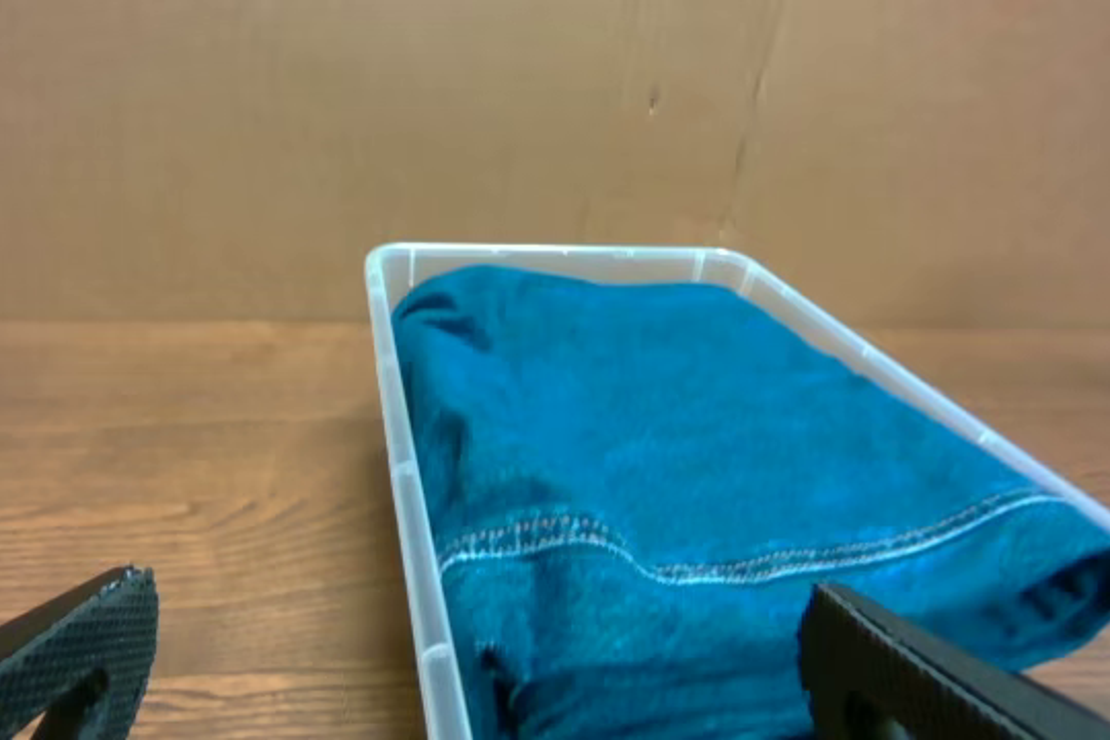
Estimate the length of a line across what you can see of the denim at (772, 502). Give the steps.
Actual size ≈ 23.7 cm
Edges: (428, 502), (1065, 502)
Apparent size = 1065 - 428 = 637 px
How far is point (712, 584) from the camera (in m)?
0.22
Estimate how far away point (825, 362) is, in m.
0.36
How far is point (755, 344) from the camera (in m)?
0.38
